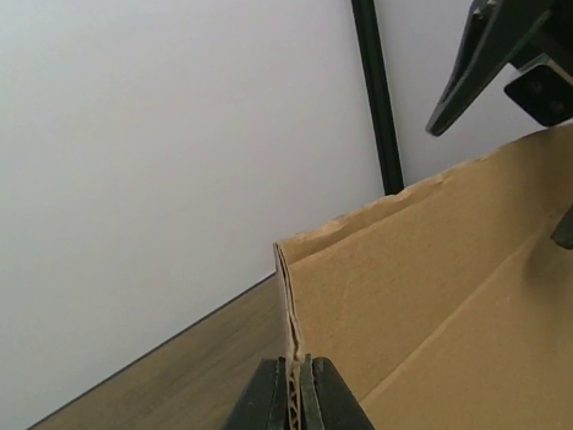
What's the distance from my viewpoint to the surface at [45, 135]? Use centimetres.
About 55.1 centimetres

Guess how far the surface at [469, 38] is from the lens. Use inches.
About 8.9 inches

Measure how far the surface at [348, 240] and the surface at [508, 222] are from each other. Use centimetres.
About 10.7 centimetres

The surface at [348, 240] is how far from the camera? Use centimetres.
About 14.3 centimetres

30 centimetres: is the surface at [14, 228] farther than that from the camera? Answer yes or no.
Yes

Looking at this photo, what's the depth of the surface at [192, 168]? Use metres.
About 0.680 metres

